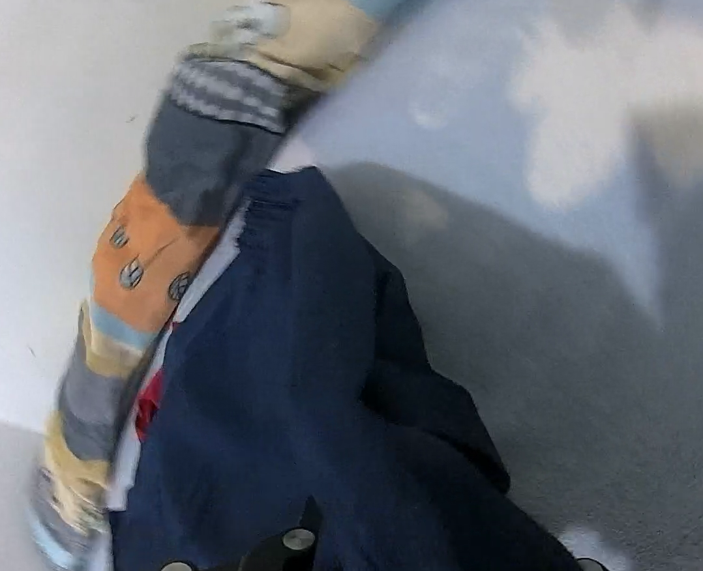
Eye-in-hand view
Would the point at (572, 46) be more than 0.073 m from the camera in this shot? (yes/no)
yes
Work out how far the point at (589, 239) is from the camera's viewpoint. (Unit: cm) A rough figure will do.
I'd estimate 10 cm.
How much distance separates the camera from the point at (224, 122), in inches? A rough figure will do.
Maybe 13 in.
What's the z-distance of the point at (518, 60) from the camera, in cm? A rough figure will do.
About 15 cm.
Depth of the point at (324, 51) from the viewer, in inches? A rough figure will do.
Roughly 12 in from the viewpoint.
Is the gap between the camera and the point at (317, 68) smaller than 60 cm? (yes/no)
yes
